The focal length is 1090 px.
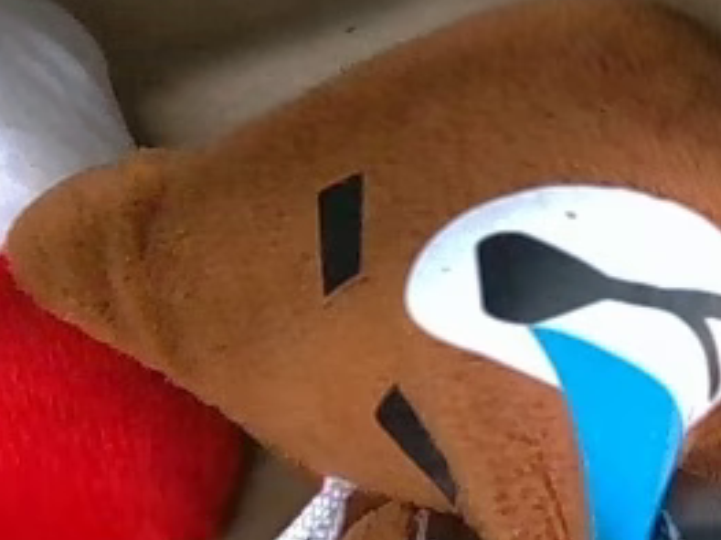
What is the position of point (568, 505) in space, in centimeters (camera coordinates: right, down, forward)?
(1.4, 1.6, 7.2)

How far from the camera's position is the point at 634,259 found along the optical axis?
0.260 ft

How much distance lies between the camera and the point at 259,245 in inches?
3.71

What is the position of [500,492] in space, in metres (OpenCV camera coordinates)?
(0.010, 0.015, 0.073)

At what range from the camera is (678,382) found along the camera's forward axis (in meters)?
0.076

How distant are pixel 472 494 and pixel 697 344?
0.020 meters

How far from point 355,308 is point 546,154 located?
0.019m

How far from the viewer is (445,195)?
8.6cm

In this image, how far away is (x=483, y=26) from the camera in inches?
3.82

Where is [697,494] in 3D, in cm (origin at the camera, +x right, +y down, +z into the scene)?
(2.5, 1.7, 7.7)

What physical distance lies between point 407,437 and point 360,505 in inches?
1.01

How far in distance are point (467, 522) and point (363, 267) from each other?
22 mm

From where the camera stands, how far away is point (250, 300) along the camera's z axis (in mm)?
93

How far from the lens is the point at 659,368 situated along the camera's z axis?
76mm

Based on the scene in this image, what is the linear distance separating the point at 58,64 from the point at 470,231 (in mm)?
87

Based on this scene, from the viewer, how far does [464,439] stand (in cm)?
7.6

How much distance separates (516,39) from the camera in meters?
0.094

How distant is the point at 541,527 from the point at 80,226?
0.056 meters
